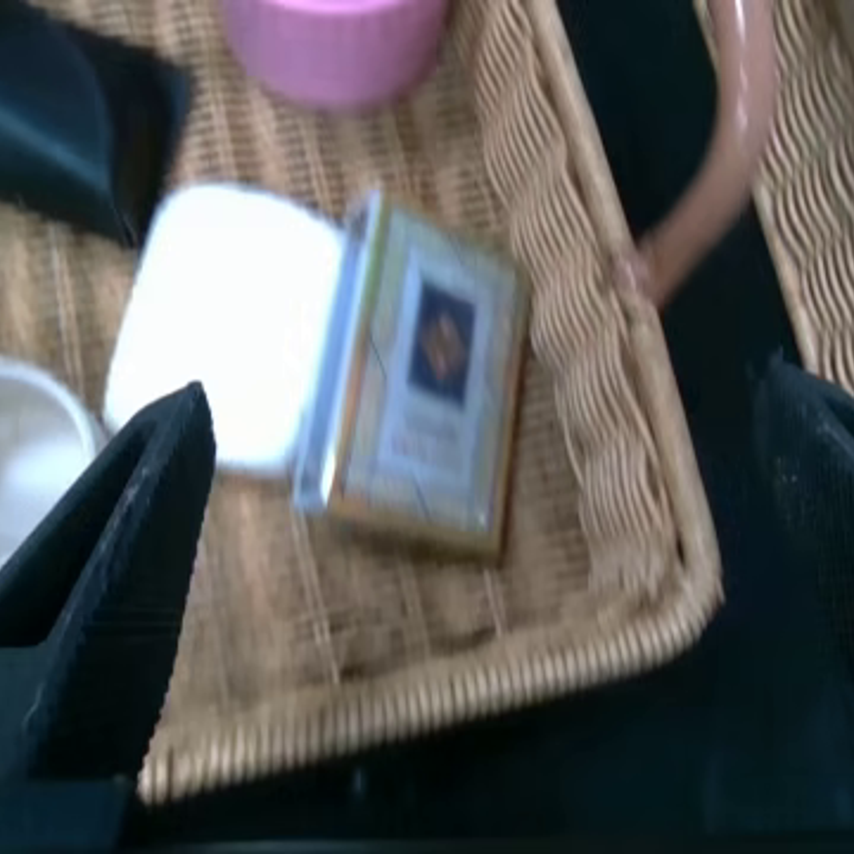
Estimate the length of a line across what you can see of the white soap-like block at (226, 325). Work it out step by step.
Actual span ≈ 5.5 cm
Edges: (132, 301), (320, 350)
Span in pixels = √((320 − 132)² + (350 − 301)²) = 194 px
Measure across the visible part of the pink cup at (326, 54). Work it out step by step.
Actual span ≈ 7.1 cm
Edges: (236, 54), (437, 54)
Span in pixels = 437 − 236 = 201 px
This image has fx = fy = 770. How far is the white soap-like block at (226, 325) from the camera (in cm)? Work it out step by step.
Distance from the camera = focal length × actual span / span in pixels = 770 × 5.5 / 194 = 21.8 cm
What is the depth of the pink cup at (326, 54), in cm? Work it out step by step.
Distance from the camera = focal length × actual span / span in pixels = 770 × 7.1 / 201 = 27.2 cm
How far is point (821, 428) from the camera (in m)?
0.103
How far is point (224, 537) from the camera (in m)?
0.236
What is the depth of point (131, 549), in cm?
9.0
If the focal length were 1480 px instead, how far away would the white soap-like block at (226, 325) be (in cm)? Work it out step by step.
Distance from the camera = focal length × actual span / span in pixels = 1480 × 5.5 / 194 = 42.0 cm
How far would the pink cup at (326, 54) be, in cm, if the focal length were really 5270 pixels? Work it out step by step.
Distance from the camera = focal length × actual span / span in pixels = 5270 × 7.1 / 201 = 186.2 cm
